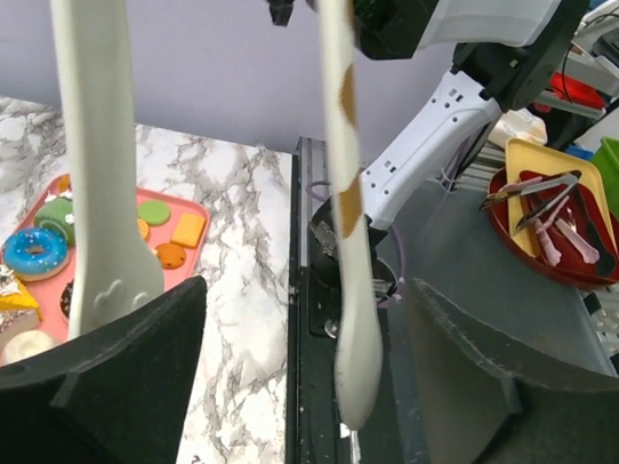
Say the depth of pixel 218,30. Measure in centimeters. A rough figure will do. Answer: 68 cm.
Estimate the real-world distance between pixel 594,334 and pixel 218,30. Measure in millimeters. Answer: 775 mm.
